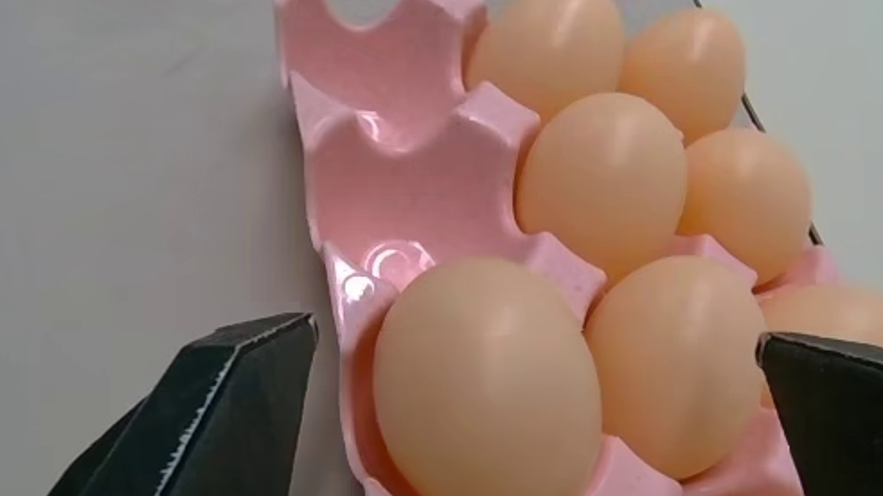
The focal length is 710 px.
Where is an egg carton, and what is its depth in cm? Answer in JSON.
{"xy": [412, 153], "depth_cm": 16.0}
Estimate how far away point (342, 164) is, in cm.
15.0
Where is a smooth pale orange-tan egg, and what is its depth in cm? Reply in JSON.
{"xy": [488, 399], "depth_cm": 10.9}
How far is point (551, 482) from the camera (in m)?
0.113
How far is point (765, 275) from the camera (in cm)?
17.6
